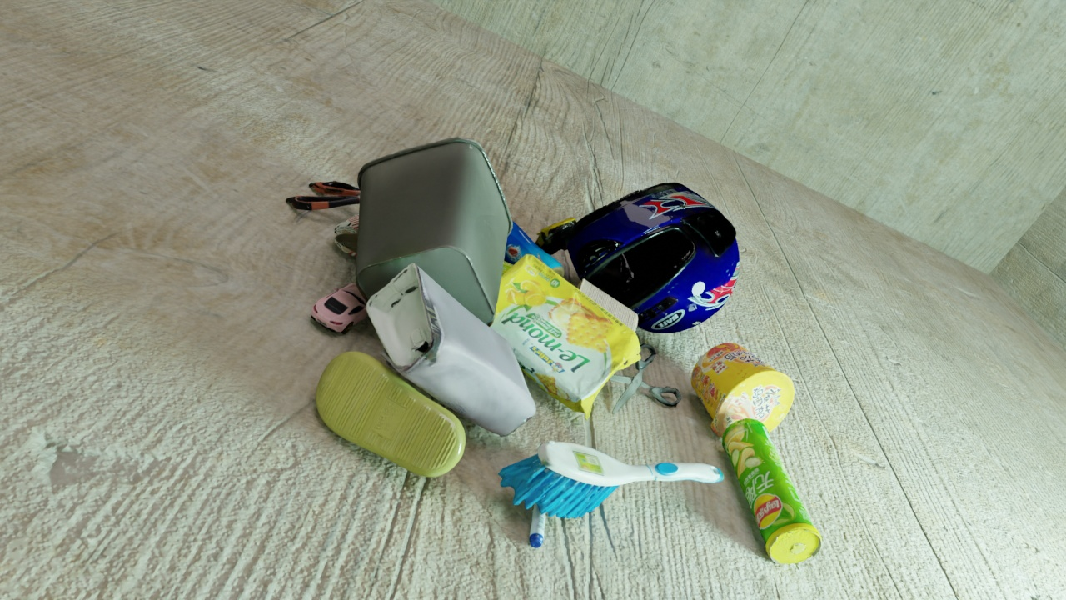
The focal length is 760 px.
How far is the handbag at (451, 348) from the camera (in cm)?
91.6
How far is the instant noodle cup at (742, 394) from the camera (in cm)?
121.7
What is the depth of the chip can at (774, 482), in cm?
107.1
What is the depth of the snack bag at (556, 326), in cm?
111.4
